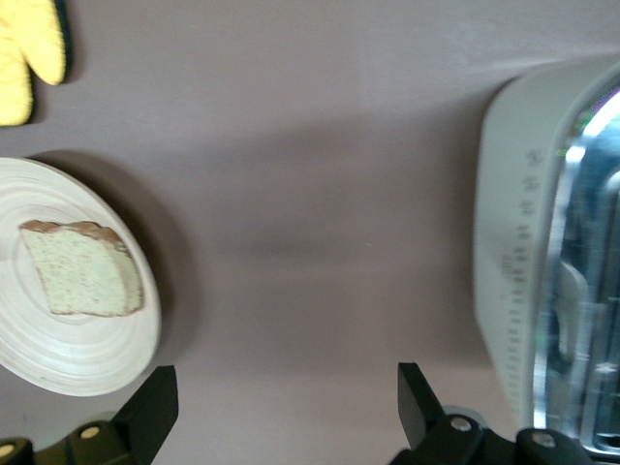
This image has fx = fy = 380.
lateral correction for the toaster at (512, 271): Right.
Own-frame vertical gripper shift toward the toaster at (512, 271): Up.
